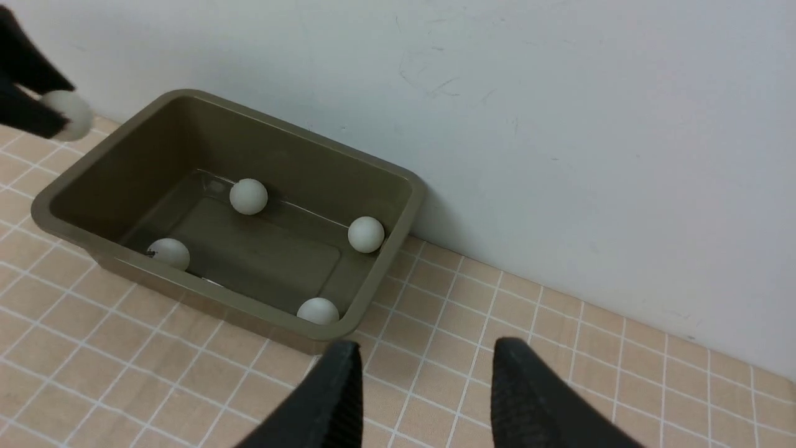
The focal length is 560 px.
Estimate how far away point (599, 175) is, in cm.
53.5
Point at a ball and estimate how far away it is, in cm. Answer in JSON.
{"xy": [365, 231], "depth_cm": 61.1}
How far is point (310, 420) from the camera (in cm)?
8.4
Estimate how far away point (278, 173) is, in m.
0.641
